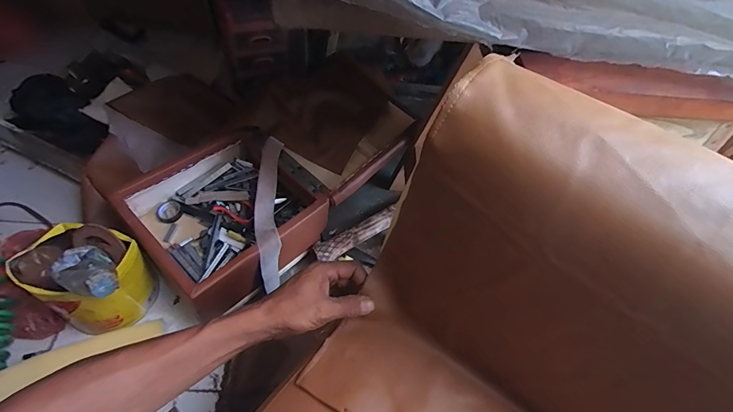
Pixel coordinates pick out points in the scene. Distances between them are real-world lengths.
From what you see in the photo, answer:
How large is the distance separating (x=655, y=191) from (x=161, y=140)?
85.9cm

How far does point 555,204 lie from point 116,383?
0.402 m

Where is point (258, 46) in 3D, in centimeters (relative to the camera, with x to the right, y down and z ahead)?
(-25.0, -37.2, 88.3)

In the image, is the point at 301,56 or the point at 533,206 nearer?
the point at 533,206

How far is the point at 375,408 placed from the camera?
0.387 metres

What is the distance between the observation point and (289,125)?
820mm

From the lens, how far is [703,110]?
44.9 centimetres

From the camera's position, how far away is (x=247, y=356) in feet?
2.265

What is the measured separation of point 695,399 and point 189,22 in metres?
1.255

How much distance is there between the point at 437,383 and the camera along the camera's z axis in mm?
401

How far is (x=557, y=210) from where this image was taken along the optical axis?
0.276 meters

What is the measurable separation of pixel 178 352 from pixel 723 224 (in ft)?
1.471

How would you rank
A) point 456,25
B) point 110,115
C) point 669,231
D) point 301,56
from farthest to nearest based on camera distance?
point 301,56 > point 110,115 > point 456,25 > point 669,231

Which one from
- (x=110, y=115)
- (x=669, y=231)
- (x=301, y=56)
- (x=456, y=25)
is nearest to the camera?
(x=669, y=231)

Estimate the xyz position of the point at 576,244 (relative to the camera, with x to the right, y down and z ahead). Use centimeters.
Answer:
(15.2, 2.8, 27.5)

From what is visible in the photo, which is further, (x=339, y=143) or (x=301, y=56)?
(x=301, y=56)

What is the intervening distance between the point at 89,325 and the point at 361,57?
2.952 feet

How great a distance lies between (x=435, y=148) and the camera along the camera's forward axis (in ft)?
1.024

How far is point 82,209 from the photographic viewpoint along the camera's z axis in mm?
747

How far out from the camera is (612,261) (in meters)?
0.266

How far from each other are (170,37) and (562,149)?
1133 mm

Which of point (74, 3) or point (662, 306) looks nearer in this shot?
point (662, 306)

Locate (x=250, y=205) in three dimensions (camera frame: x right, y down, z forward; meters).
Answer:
(-0.235, -0.002, 0.767)
